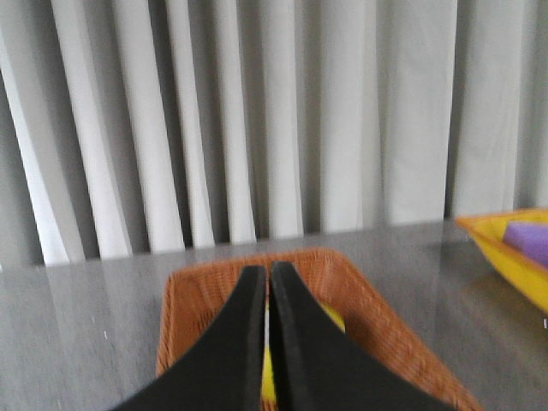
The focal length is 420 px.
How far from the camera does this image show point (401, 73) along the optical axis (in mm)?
763

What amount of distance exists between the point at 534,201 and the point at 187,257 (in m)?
0.700

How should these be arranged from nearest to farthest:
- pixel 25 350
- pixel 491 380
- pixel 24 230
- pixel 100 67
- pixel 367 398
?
pixel 367 398 → pixel 491 380 → pixel 25 350 → pixel 100 67 → pixel 24 230

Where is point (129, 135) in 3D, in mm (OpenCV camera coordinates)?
(-259, -91, 754)

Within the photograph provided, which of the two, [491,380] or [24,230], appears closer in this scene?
[491,380]

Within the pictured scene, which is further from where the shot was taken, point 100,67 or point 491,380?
point 100,67

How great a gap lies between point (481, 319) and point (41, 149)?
699mm

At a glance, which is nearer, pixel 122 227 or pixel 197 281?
pixel 197 281

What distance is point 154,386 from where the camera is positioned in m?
0.063

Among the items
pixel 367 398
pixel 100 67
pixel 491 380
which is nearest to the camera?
pixel 367 398

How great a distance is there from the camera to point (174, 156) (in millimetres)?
761

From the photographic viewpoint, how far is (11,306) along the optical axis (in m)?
0.629

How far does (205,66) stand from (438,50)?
0.411 m

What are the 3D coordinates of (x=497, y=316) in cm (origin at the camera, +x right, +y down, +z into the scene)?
(28.5, 16.5, 54.0)

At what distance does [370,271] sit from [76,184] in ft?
1.735

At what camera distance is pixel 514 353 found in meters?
0.472

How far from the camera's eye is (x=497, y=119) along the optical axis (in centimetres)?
80.5

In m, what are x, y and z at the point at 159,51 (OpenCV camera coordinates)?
(-0.192, -0.225, 0.705)

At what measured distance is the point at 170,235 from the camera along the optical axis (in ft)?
2.584

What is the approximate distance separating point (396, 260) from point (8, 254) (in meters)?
0.672

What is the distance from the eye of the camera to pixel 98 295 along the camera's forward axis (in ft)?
2.120

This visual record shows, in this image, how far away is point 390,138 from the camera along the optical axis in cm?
81.2

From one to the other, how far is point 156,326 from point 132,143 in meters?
0.344
